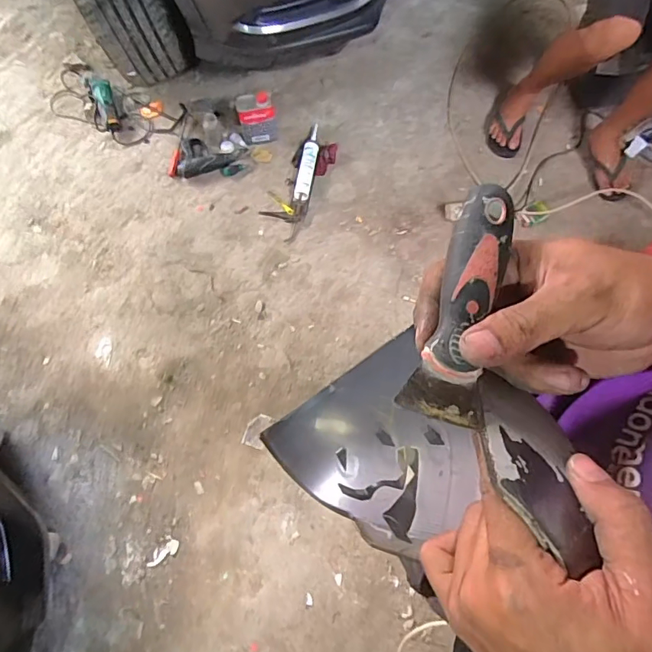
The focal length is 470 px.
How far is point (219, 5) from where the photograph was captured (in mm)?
1291

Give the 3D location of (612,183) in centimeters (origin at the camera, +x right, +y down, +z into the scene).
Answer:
(95.6, -47.4, 156.4)

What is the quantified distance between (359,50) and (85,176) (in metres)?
1.148

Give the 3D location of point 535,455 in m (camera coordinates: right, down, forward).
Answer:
(0.103, 0.064, 0.230)

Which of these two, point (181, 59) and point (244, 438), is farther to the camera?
point (181, 59)

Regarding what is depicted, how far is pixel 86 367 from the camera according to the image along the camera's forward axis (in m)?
1.433

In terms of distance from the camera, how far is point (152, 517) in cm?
130.9

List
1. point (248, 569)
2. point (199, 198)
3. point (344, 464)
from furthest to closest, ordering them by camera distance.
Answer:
1. point (199, 198)
2. point (248, 569)
3. point (344, 464)

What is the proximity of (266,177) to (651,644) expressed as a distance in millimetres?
1629

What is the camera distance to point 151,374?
4.655 feet

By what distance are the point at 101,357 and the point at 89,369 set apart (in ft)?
0.162

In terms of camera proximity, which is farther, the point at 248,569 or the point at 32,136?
the point at 32,136

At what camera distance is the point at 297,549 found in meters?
1.255

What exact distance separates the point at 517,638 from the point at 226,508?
1.204 metres

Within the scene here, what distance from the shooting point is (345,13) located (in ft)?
4.770

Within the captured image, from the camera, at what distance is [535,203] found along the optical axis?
1551mm

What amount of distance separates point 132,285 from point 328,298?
624mm

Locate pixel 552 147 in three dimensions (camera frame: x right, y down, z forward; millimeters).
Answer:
(793, -626, 1643)

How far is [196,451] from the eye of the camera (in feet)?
4.393

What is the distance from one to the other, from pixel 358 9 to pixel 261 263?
2.776 ft

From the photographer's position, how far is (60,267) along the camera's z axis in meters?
1.543

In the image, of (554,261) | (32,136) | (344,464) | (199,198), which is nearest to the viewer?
(554,261)
